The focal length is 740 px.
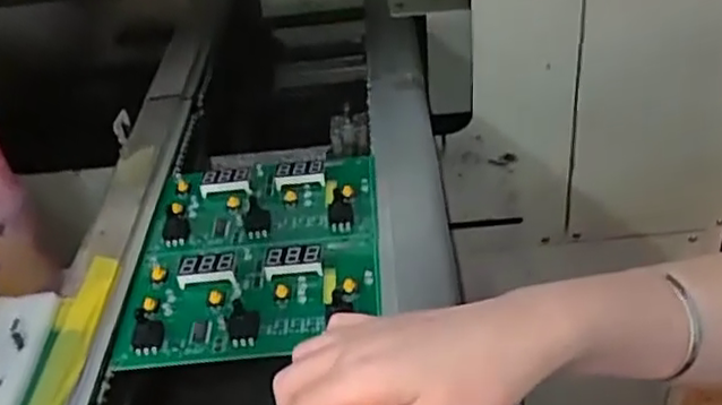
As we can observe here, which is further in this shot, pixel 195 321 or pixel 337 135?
pixel 337 135

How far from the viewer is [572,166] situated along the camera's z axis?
2.442 feet

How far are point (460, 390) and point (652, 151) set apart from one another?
528 millimetres

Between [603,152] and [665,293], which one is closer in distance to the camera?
[665,293]

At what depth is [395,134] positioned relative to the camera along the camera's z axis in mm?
647

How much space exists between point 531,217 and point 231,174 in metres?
0.353

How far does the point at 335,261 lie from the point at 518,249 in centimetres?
36.5

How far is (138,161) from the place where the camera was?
594mm

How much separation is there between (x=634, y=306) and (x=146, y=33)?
31.79 inches

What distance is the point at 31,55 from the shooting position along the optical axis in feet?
3.258

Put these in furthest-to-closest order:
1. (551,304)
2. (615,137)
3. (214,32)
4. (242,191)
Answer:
(214,32) > (615,137) > (242,191) > (551,304)

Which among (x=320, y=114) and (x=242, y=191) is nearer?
(x=242, y=191)

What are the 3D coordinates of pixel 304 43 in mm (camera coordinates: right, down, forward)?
(-74, -211, 978)

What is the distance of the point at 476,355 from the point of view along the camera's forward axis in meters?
0.308

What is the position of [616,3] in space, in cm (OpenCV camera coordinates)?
(21.9, -17.0, 63.2)

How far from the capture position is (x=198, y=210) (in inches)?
22.05

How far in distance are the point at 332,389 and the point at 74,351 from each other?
204mm

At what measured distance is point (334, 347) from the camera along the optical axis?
33.2 centimetres

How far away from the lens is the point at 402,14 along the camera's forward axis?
2.465 feet

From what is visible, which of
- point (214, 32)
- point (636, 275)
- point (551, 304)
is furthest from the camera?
point (214, 32)

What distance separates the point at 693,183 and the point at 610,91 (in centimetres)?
15.8

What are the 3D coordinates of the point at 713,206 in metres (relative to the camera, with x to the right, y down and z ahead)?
(0.376, 0.004, 0.786)

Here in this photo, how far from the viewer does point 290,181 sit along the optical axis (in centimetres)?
56.6
